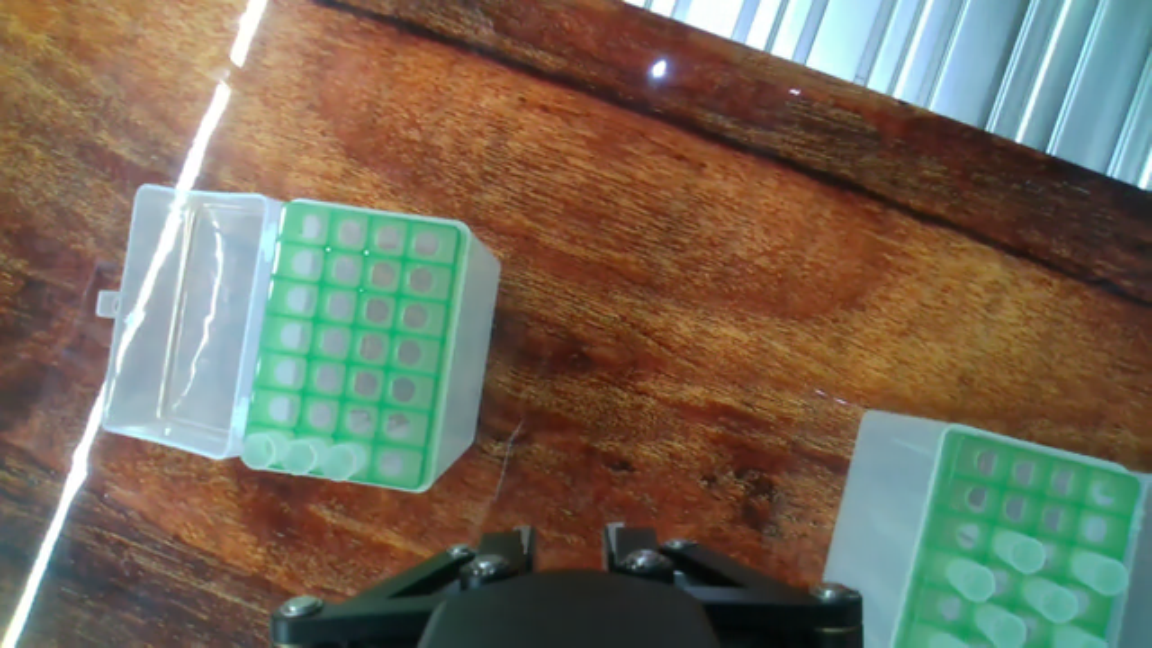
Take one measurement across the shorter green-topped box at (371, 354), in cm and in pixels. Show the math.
Physical size ~ 12.1 cm
Edges: (352, 479), (393, 212)
Apparent size = sqrt((393 - 352)**2 + (479 - 212)**2) = 270 px
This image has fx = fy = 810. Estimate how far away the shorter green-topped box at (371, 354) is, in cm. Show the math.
Depth = focal length * physical size / apparent size = 810 * 12.1 / 270 = 36.3 cm
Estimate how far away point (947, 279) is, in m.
0.500
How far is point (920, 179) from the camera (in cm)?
50.2
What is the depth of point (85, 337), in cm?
50.9
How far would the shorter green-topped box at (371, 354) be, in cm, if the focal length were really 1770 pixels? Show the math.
Depth = focal length * physical size / apparent size = 1770 * 12.1 / 270 = 79.3 cm
